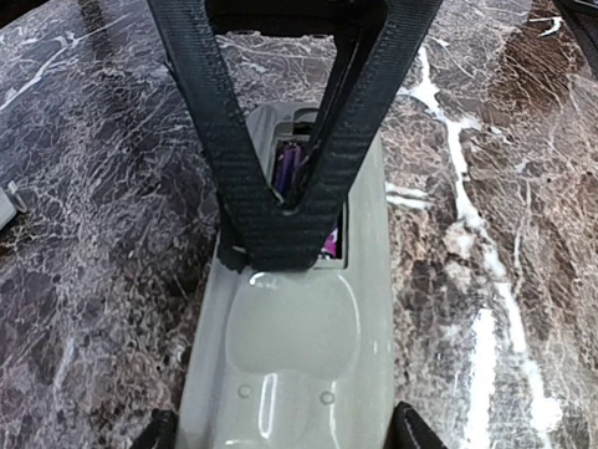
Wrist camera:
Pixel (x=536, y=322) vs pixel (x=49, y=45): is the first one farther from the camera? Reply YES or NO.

NO

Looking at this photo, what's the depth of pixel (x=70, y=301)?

122 millimetres

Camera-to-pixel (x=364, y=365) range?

91 millimetres

